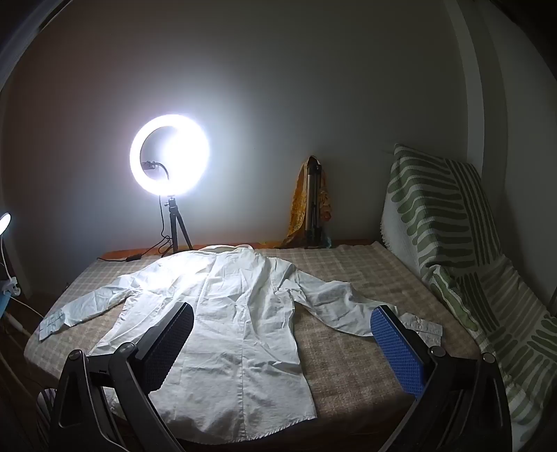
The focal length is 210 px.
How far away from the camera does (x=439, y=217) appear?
1.692 ft

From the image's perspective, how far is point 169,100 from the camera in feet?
1.703

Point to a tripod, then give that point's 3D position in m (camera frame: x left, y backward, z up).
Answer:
(311, 205), at (-0.104, -0.678, 0.102)

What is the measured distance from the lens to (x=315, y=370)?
0.302 meters

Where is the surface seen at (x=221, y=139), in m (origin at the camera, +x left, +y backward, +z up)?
(0.179, -0.606, 0.306)

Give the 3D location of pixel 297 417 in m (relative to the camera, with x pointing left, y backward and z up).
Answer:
(-0.026, -0.221, -0.254)

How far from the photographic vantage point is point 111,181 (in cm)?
62.1

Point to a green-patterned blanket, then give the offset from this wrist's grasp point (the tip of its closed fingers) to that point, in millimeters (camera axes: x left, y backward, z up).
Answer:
(452, 236), offset (-530, -366, 38)

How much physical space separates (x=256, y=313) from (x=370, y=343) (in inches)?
9.54

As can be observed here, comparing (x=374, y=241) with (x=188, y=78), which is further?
(x=374, y=241)

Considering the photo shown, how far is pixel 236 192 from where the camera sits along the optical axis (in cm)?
69.0

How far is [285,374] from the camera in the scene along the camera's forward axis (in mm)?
292

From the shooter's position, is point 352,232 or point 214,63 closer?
point 214,63

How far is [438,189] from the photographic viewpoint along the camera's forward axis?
1.784ft

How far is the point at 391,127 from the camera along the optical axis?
59.8 cm

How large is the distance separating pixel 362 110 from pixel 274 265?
0.575 metres

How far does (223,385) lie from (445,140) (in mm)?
1048

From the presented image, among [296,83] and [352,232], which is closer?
[296,83]

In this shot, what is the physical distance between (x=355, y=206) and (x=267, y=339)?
0.556m
